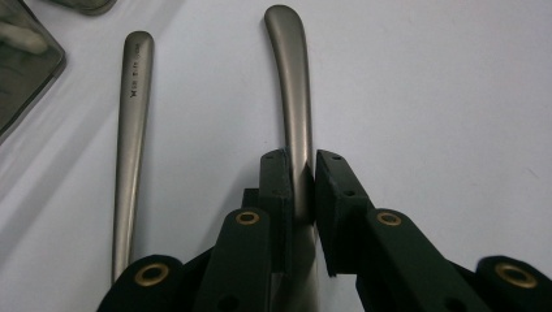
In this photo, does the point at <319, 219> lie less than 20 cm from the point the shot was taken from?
yes
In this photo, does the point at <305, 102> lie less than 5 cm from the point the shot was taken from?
no
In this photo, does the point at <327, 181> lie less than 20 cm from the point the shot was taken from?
yes
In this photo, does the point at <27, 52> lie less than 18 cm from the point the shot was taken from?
yes
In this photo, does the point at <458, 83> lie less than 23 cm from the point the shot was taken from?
yes
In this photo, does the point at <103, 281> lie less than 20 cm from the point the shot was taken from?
yes
